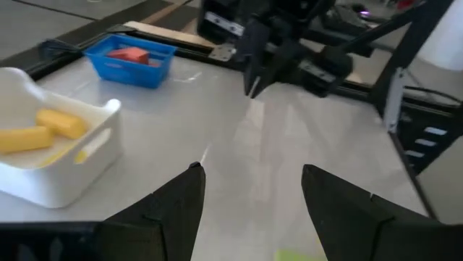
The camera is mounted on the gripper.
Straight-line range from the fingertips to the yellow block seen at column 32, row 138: 35.7 cm.
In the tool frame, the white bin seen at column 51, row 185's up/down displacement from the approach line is 8.3 cm down.
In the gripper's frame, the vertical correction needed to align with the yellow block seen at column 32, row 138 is 6.1 cm down.
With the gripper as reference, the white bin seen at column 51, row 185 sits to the left.
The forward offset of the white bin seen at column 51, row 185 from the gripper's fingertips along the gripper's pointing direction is 11.9 cm.
